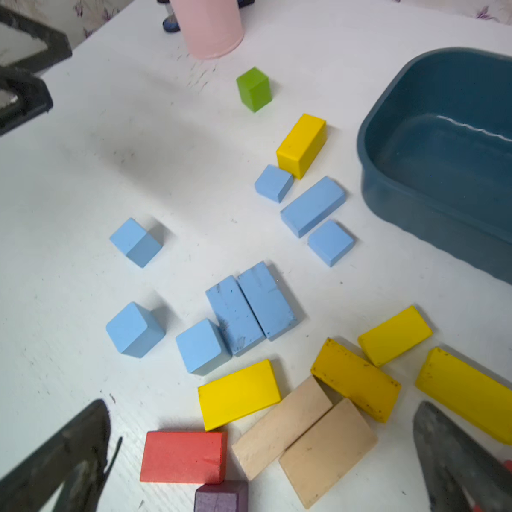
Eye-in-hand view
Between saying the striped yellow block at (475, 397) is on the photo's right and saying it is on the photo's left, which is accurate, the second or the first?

the first

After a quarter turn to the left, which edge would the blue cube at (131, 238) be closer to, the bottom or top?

bottom

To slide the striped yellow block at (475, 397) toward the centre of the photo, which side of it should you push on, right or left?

right

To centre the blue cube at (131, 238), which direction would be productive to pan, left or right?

left

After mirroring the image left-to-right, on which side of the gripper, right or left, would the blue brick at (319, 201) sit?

left

